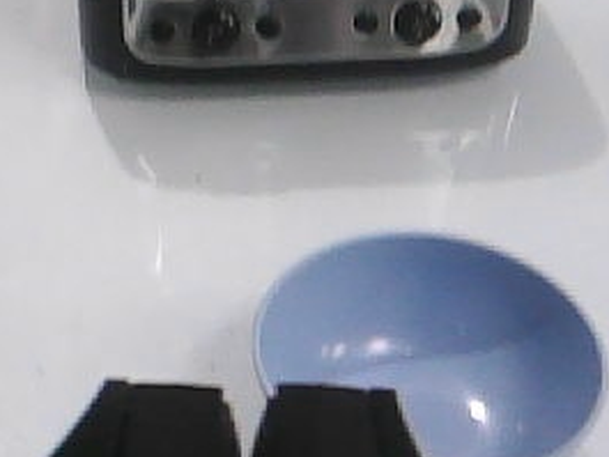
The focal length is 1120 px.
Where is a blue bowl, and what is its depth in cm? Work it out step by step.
Pixel: (486, 352)
Edge pixels: (292, 269), (579, 428)
Size in the image = √((579 − 292)² + (428 − 269)²) = 328 px
Physical size ≈ 12.8 cm
Depth = focal length × physical size ÷ size in the image = 1120 × 12.8 ÷ 328 = 43.7 cm
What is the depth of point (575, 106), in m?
0.65
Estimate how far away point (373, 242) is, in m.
0.48
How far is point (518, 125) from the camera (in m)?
0.63
